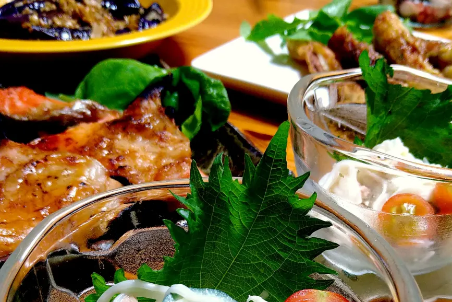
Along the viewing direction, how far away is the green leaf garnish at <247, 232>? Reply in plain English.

Maybe 24.6 centimetres.

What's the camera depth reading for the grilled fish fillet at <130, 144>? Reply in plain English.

I'd say 36.9 centimetres.

